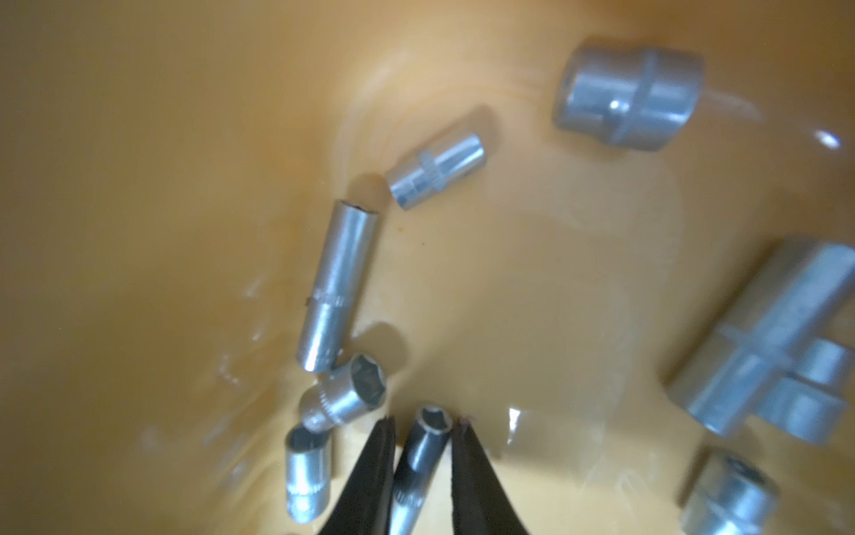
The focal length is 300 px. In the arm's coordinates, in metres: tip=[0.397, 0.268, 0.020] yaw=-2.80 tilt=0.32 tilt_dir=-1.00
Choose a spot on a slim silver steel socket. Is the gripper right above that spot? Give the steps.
Slim silver steel socket: pixel (421, 458)
Spot straight below the gripper: (422, 435)
Gap right in the image ~ 0.000 m
Gap up in the image ~ -0.003 m
Image right, in the arm's axes = (cos(yaw), sin(yaw)) = (cos(-2.80), sin(-2.80)) = (-0.942, -0.335)
Image up, in the arm's axes = (-sin(yaw), cos(yaw)) = (0.335, -0.942)
Move = gap right * image right + gap up * image up = 0.000 * (-0.942, -0.335) + (-0.003) * (0.335, -0.942) = (-0.001, 0.003) m
Target = tip + move = (0.397, 0.268) + (-0.001, 0.003) = (0.396, 0.271) m
Length of the move = sqrt((-0.001)**2 + 0.003**2) = 0.003 m
Lined up (within 0.02 m)? 0.003 < 0.02, so yes
